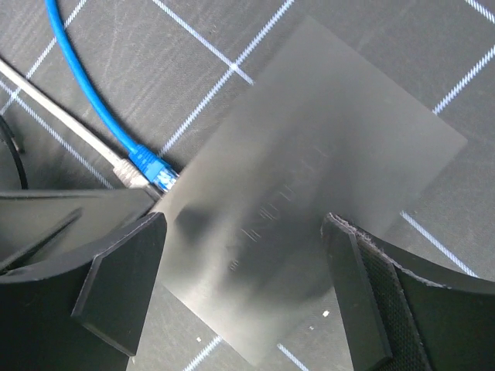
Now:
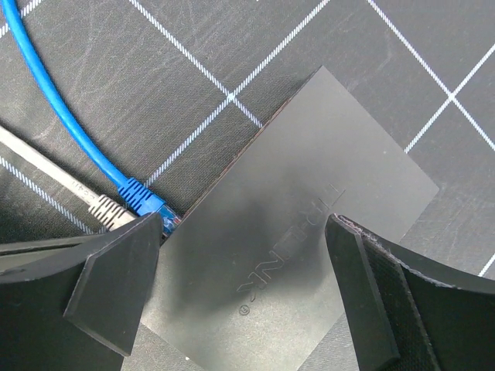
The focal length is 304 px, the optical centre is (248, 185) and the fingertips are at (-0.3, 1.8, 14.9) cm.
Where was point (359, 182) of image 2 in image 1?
[357, 138]
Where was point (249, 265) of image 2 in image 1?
[236, 222]
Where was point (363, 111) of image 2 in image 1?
[364, 64]
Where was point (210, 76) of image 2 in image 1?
[214, 49]
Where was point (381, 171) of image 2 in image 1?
[387, 126]
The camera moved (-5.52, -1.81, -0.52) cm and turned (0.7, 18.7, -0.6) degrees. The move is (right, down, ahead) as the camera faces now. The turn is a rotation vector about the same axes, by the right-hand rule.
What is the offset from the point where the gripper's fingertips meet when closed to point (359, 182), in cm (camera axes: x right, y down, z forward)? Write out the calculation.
In image 1: (357, 138)
Lens distortion: small
Without the rotation = (357, 138) rotated by (-0.7, -18.7, 0.6) degrees = (254, 145)
Parallax in x = 254 − 359 = -105 px
Pixels from centre = 254 − 248 = 6 px
Depth = (focal length × move right − pixels from centre × move ahead) ÷ parallax = (304 × (-5.52) − 6 × (-0.52)) ÷ (-105) = (-1678.08 − (-3.12)) ÷ (-105) = -1674.96 ÷ (-105) = 16.0 cm
Right of the camera = (x − centre x) × depth ÷ focal length = (359 − 248) × 16.0 ÷ 304 = 5.8 cm
Down from the camera = (y − centre y) × depth ÷ focal length = (182 − 185) × 16.0 ÷ 304 = -0.2 cm
Offset = (right, down, depth) − fingertips = (5.8, -0.2, 16.0) − (-0.3, 1.8, 14.9) = (6.1, -2.0, 1.1) cm
Is that point where the fingertips would close? no
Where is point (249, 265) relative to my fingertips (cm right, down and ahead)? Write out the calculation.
In image 1: (236, 222)
Lens distortion: small
Without the rotation = (236, 222) rotated by (-0.7, -18.7, 0.6) degrees = (131, 228)
Parallax in x = 131 − 249 = -118 px
Pixels from centre = 131 − 248 = -117 px
Depth = (focal length × move right − pixels from centre × move ahead) ÷ parallax = (304 × (-5.52) − (-117) × (-0.52)) ÷ (-118) = (-1678.08 − 60.84) ÷ (-118) = -1738.92 ÷ (-118) = 14.7 cm
Right of the camera = (x − centre x) × depth ÷ focal length = (249 − 248) × 14.7 ÷ 304 = 0.0 cm
Down from the camera = (y − centre y) × depth ÷ focal length = (265 − 185) × 14.7 ÷ 304 = 3.9 cm
Offset = (right, down, depth) − fingertips = (0.0, 3.9, 14.7) − (-0.3, 1.8, 14.9) = (0.3, 2.1, -0.2) cm
Is that point where the fingertips would close? maybe
